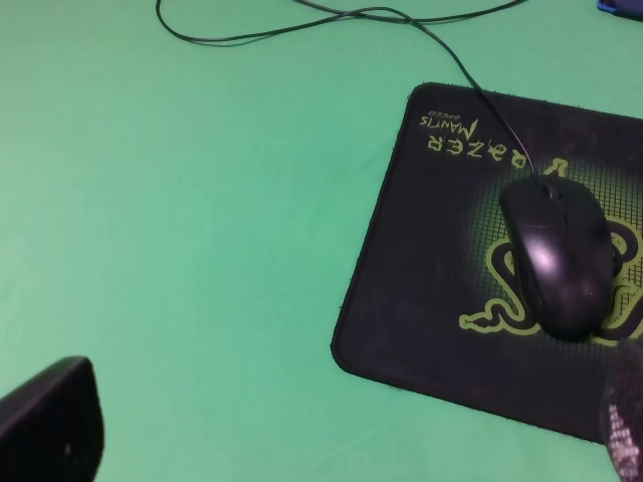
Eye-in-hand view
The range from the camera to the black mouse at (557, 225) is three hundred seventy millimetres.
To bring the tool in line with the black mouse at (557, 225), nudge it right.
